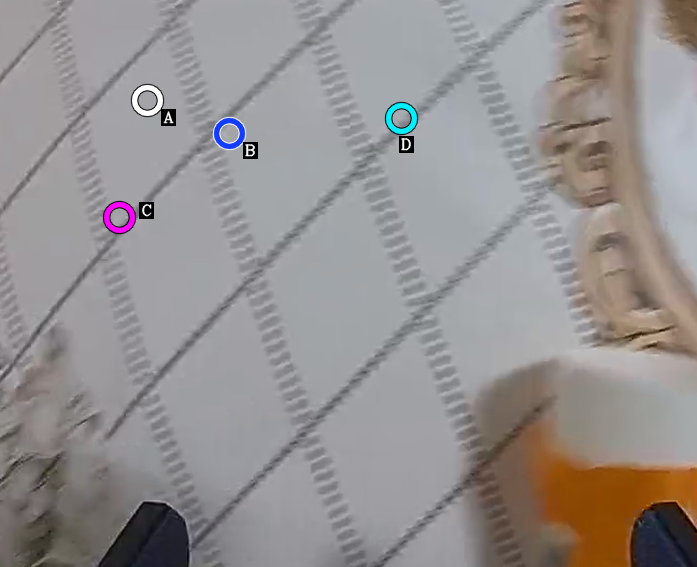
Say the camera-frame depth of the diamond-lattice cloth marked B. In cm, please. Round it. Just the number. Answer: 27
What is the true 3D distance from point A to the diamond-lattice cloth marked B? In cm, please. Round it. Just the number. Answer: 4
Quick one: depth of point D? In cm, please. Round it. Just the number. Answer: 26
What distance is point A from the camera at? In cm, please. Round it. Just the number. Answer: 28
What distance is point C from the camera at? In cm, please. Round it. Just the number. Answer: 27
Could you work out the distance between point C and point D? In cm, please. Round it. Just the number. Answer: 13
